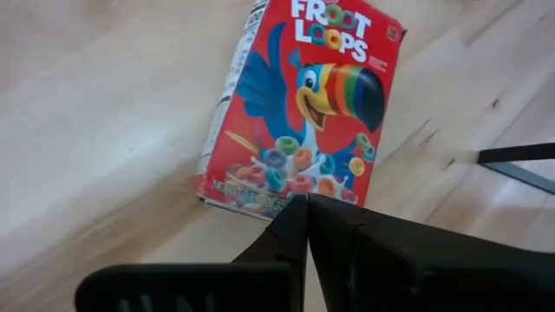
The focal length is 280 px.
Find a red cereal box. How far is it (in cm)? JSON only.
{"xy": [291, 141], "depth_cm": 12.8}
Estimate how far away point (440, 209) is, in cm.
21.5
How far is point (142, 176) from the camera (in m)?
0.140
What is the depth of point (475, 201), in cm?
23.0
